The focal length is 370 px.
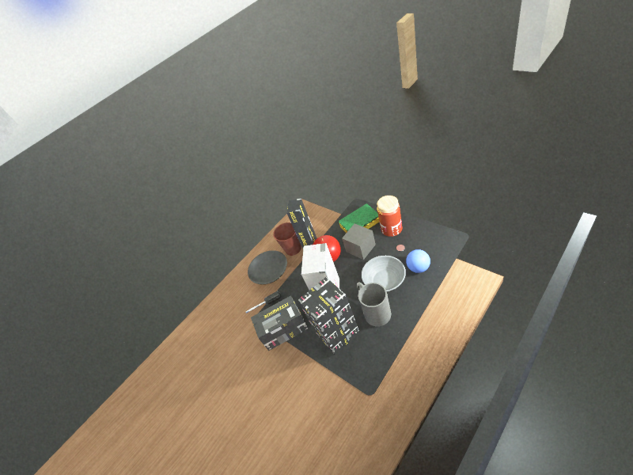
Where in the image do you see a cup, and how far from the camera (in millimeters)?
[285,233], 1152 millimeters

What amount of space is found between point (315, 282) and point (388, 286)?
0.209m

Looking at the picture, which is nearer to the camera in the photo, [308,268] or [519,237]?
[308,268]

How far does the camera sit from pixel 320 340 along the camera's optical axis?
936 millimetres

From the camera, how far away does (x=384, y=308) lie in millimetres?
874

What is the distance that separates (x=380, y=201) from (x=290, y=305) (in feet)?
1.250

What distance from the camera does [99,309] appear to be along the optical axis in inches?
85.55

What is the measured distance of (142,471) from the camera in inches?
33.09

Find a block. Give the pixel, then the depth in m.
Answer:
(358, 241), 1.032 m

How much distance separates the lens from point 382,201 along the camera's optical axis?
1.036 meters

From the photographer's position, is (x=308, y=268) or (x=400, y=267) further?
(x=400, y=267)

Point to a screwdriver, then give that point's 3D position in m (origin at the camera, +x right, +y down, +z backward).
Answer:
(268, 300), at (-0.134, 0.175, -1.034)

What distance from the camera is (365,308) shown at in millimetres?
868

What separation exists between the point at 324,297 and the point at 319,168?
1810 millimetres

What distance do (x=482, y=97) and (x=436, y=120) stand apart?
371 millimetres

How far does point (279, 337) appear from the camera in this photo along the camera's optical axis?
0.937 m

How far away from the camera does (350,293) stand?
39.54 inches

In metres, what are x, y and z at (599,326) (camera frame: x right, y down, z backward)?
(1.082, 0.341, -1.419)

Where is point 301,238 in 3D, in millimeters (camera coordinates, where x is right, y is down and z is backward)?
(-45, 3, -1076)

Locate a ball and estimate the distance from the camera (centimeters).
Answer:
[418,261], 95.0 centimeters

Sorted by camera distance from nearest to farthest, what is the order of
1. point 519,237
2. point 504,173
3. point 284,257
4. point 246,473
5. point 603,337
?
point 246,473
point 284,257
point 603,337
point 519,237
point 504,173
